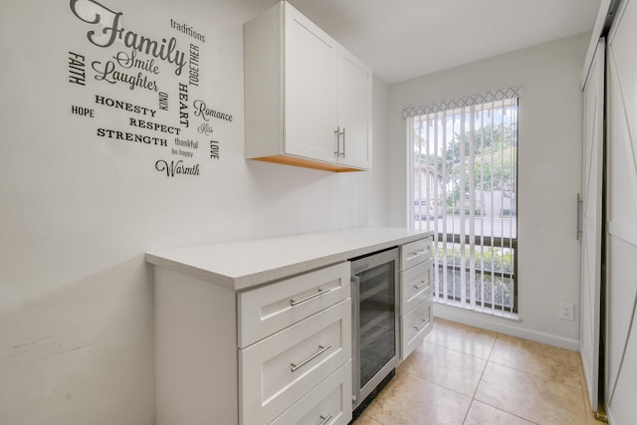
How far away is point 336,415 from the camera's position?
4.31ft

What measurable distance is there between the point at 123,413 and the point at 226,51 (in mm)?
1778

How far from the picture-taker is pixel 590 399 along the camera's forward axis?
5.34 feet

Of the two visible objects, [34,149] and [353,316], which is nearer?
[34,149]

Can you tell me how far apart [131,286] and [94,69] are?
2.88 feet

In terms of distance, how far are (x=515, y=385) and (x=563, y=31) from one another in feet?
8.20

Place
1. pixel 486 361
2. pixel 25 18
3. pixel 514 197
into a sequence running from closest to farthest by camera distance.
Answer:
pixel 25 18, pixel 486 361, pixel 514 197

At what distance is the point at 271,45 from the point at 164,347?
153 centimetres

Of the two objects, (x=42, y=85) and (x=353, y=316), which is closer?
(x=42, y=85)

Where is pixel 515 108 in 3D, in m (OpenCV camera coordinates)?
(1.64, -0.86, 2.45)

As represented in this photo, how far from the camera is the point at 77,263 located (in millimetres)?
1103

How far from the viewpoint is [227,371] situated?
3.07ft

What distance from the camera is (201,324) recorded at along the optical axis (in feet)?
3.40

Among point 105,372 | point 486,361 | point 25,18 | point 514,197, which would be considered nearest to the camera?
point 25,18

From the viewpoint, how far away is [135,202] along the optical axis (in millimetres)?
1255

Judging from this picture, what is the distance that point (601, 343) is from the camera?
1.69m

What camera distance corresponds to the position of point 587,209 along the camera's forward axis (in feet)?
6.46

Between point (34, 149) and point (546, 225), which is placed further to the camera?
point (546, 225)

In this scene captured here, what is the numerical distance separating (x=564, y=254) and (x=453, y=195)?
934 millimetres

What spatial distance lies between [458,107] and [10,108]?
292 centimetres

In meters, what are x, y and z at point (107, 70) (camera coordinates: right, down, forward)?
(-0.84, -0.57, 1.17)

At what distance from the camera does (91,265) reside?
1.14m

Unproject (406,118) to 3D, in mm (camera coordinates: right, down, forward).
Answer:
(905, -961, 3016)
